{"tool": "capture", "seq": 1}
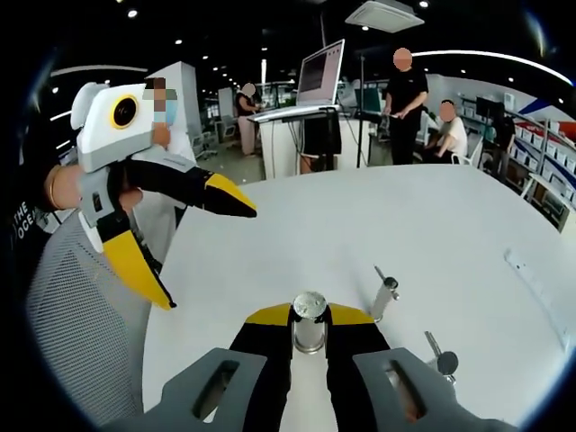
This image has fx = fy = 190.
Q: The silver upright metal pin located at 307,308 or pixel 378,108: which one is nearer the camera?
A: silver upright metal pin located at 307,308
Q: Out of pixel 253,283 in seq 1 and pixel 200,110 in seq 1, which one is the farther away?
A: pixel 200,110 in seq 1
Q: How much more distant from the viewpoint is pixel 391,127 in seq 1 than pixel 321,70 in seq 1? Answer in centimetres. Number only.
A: 128.0
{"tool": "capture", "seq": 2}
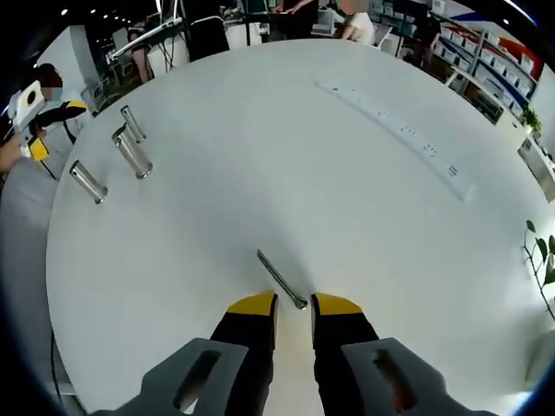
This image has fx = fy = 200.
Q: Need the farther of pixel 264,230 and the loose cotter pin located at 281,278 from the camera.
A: pixel 264,230
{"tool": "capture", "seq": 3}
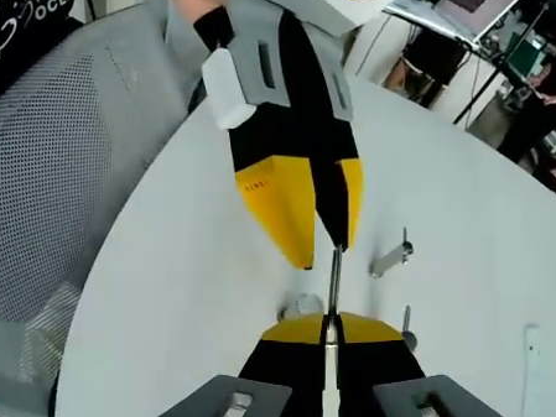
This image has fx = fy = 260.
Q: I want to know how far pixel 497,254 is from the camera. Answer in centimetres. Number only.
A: 30.0
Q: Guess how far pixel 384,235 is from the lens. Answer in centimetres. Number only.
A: 28.2
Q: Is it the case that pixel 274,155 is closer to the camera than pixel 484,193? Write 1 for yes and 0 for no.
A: 1
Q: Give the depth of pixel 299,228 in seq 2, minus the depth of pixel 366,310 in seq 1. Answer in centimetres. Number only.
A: -2.7
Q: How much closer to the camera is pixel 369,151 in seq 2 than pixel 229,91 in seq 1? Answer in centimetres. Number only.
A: 371.3
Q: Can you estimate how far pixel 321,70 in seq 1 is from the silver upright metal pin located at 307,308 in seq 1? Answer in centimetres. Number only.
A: 72.3
